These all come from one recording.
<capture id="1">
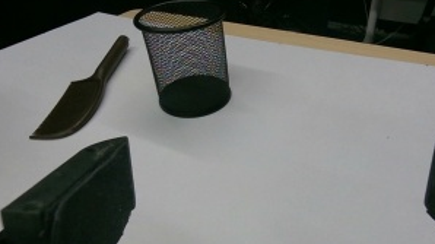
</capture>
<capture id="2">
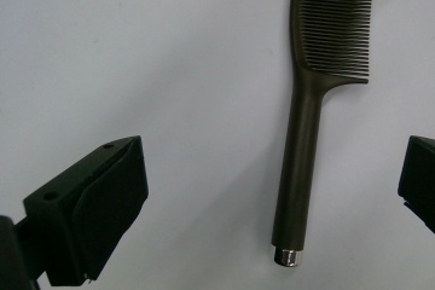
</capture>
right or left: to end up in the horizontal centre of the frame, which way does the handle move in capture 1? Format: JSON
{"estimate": "right"}

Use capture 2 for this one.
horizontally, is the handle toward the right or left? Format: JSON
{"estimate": "right"}

